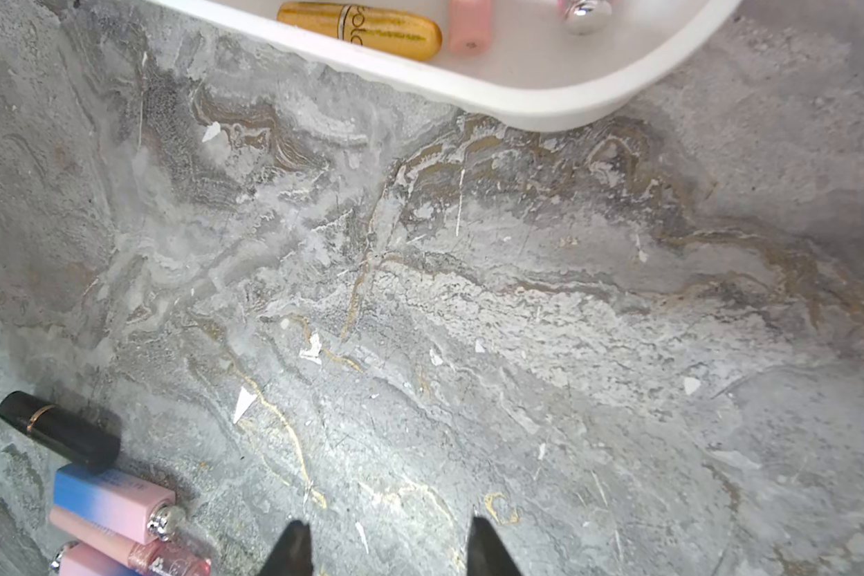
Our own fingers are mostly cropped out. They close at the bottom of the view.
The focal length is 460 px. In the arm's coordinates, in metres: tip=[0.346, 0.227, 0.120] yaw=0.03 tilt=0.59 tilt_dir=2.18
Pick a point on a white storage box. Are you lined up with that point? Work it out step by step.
White storage box: pixel (544, 109)
Going straight down, the gripper lands at: (483, 415)
Offset right in the picture ~ 0.028 m
Offset up in the picture ~ 0.094 m
Picture right, in the arm's axes = (cos(yaw), sin(yaw)) = (cos(0.03), sin(0.03)) = (1.000, 0.030)
Picture up, in the arm's axes = (-sin(yaw), cos(yaw)) = (-0.030, 1.000)
Move = offset right * picture right + offset up * picture up = 0.028 * (1.000, 0.030) + 0.094 * (-0.030, 1.000) = (0.025, 0.095) m
Goal = tip + move = (0.346, 0.227) + (0.025, 0.095) = (0.371, 0.322) m
Length of the move = sqrt(0.025**2 + 0.095**2) = 0.098 m
Lined up (within 0.02 m)? 0.098 >= 0.02, so no
